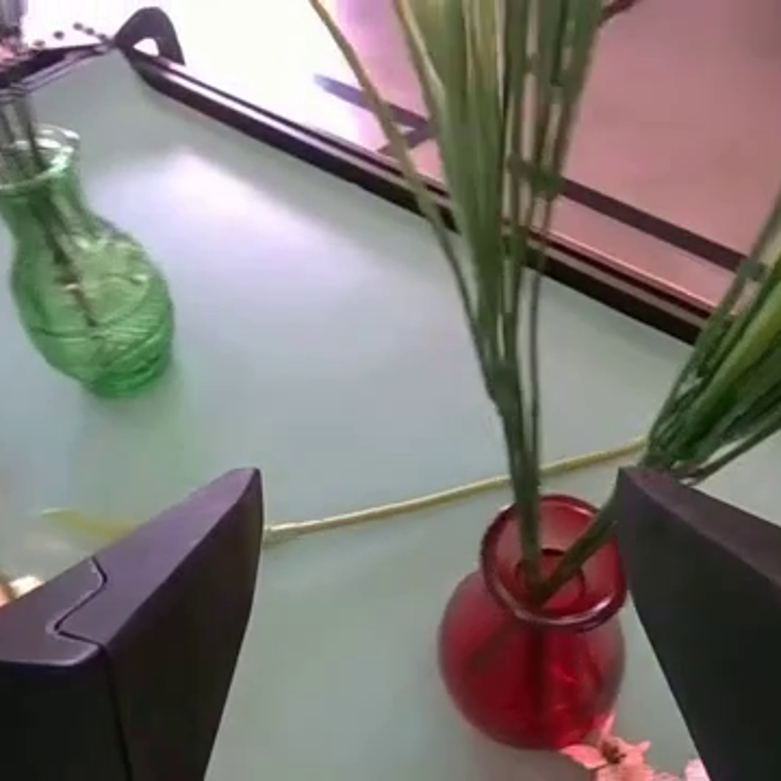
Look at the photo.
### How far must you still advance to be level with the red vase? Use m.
0.08 m

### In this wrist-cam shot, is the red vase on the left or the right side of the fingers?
right

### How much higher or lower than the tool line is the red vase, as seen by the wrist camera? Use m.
down 0.10 m

